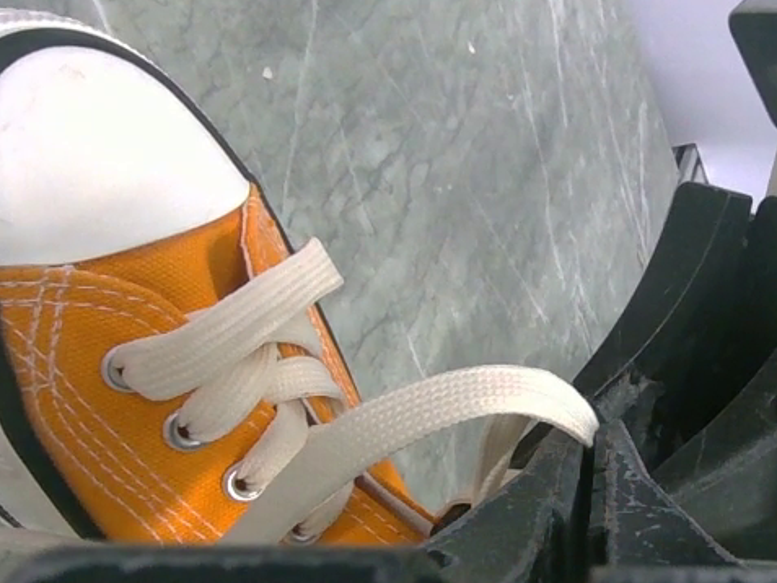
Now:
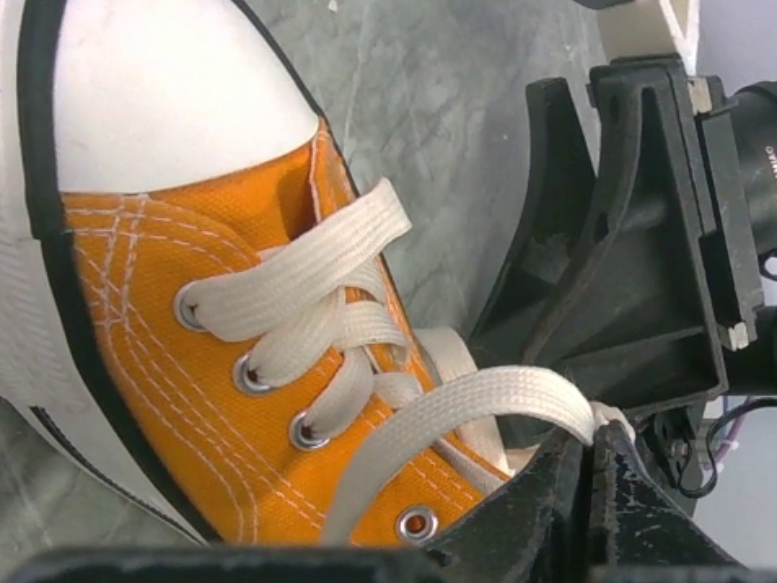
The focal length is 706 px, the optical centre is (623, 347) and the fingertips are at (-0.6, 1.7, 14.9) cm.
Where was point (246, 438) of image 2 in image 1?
[178, 493]
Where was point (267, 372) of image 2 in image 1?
[198, 428]
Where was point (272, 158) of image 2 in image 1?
[201, 225]
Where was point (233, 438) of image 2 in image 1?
[165, 494]
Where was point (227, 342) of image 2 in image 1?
[155, 401]
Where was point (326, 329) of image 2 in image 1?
[257, 384]
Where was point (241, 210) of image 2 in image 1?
[169, 275]
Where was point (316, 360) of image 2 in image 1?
[247, 414]
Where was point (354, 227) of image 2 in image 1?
[281, 284]
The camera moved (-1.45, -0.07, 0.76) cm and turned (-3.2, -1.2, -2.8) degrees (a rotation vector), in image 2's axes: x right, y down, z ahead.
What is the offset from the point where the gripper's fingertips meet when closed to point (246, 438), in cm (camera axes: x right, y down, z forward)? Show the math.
Same point in image 1: (178, 493)
Lens distortion: small
With the camera's turn undone = (178, 493) rotated by (3.2, 1.2, 2.8) degrees = (197, 430)
Parallax in x = 197 - 246 = -49 px
Pixels from centre = 197 - 623 = -426 px
Depth = (focal length · move right - pixels from centre · move ahead) / parallax = (706 · (-1.45) - (-426) · 0.76) / (-49) = (-1023.7 - (-323.76)) / (-49) = -699.94 / (-49) = 14.3 cm
Right of the camera = (x - centre x) · depth / focal length = (246 - 623) · 14.3 / 706 = -7.6 cm
Down from the camera = (y - centre y) · depth / focal length = (438 - 347) · 14.3 / 706 = 1.8 cm
Offset = (right, down, depth) - fingertips = (-7.6, 1.8, 14.3) - (-0.6, 1.7, 14.9) = (-7.0, 0.1, -0.6) cm
Would the fingertips close on that exact spot? no
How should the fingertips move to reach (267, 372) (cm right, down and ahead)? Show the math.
Same point in image 1: (198, 428)
Lens distortion: small
With the camera's turn undone = (198, 428) rotated by (3.2, 1.2, 2.8) degrees = (217, 367)
Parallax in x = 217 - 267 = -50 px
Pixels from centre = 217 - 623 = -406 px
Depth = (focal length · move right - pixels from centre · move ahead) / parallax = (706 · (-1.45) - (-406) · 0.76) / (-50) = (-1023.7 - (-308.56)) / (-50) = -715.14 / (-50) = 14.3 cm
Right of the camera = (x - centre x) · depth / focal length = (267 - 623) · 14.3 / 706 = -7.2 cm
Down from the camera = (y - centre y) · depth / focal length = (372 - 347) · 14.3 / 706 = 0.5 cm
Offset = (right, down, depth) - fingertips = (-7.2, 0.5, 14.3) - (-0.6, 1.7, 14.9) = (-6.6, -1.2, -0.6) cm
Would the fingertips close on that exact spot? no
